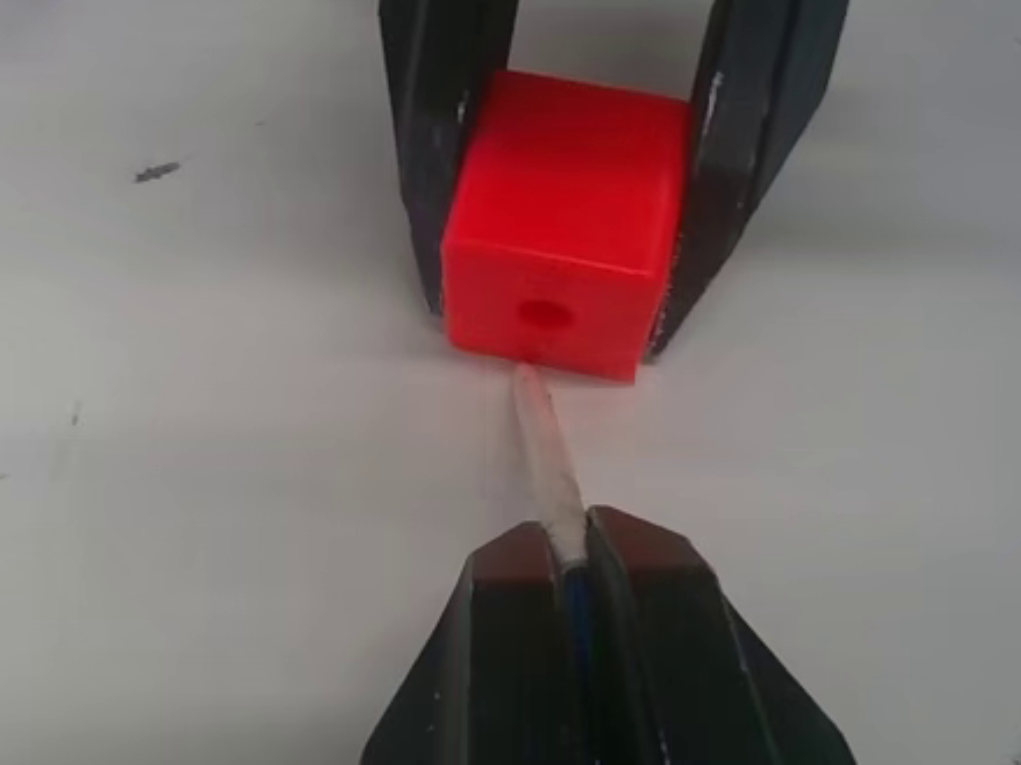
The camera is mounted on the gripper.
Would a 6 cm slot accommodate the small red plastic cube block widthwise? Return a boolean. Answer: True
At what distance from the camera does the small red plastic cube block appear? Answer: The camera is separated from the small red plastic cube block by 11.4 cm.
